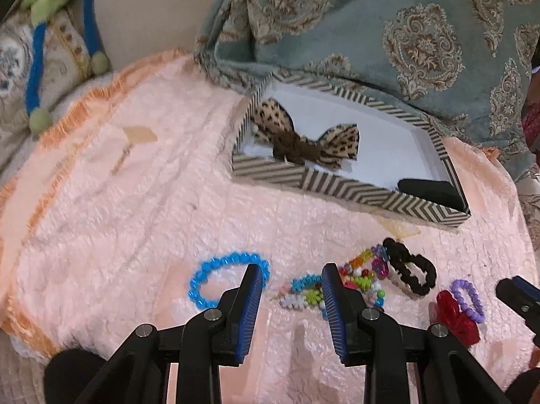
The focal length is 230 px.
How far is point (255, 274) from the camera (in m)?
0.107
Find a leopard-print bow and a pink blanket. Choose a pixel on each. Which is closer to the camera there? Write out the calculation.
Leopard-print bow: at (337, 143), depth ~ 28.3 cm
Pink blanket: at (127, 194), depth ~ 20.9 cm
Comparison: 20.9 < 28.3
Closer: pink blanket
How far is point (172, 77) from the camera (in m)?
0.357
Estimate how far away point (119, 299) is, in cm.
14.5
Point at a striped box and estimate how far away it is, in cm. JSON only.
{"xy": [308, 179], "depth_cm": 24.4}
